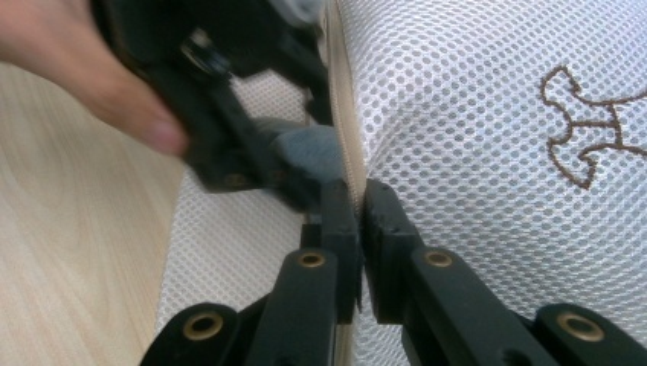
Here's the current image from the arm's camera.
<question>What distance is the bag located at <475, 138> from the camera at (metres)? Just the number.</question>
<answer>0.122</answer>
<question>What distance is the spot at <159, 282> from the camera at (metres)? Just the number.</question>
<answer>0.191</answer>
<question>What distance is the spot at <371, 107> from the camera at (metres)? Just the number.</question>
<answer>0.112</answer>
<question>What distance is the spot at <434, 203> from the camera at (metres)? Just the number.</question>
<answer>0.123</answer>
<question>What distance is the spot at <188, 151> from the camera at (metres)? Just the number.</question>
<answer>0.125</answer>
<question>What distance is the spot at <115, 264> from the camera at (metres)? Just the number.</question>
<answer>0.192</answer>
